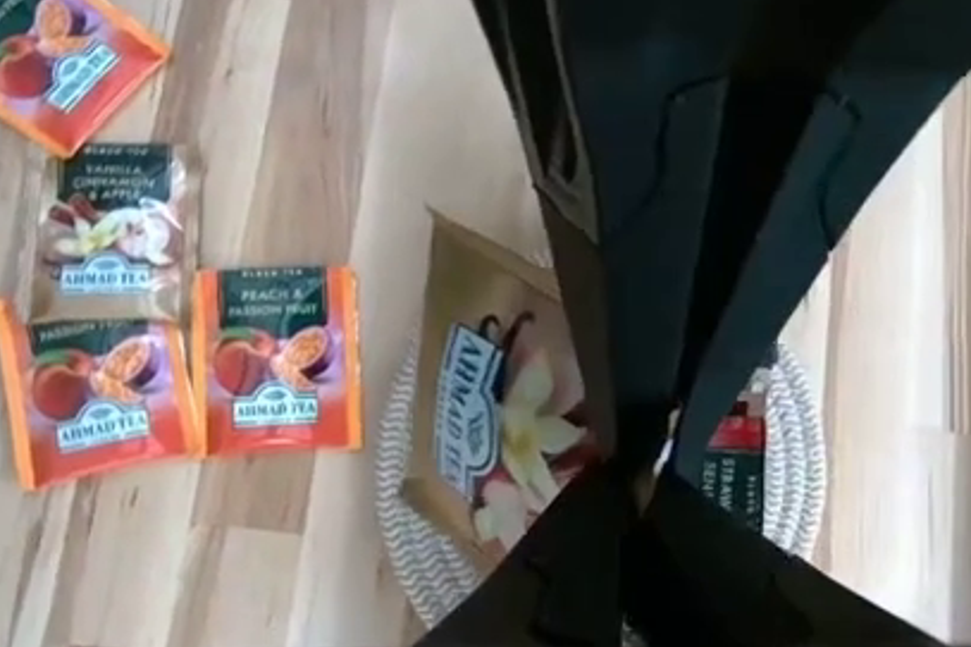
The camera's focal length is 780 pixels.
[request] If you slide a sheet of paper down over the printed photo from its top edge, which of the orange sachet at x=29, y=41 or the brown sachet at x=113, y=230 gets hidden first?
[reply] The orange sachet
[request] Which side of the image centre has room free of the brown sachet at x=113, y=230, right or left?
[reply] Right
